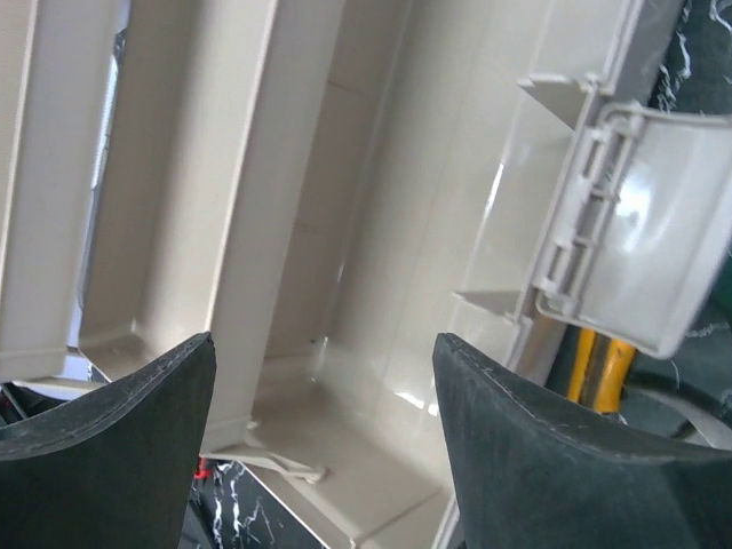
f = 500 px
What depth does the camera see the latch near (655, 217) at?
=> 19.8cm.
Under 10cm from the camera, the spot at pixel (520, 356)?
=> Nope.
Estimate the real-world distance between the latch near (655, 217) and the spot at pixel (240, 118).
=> 23.2cm.
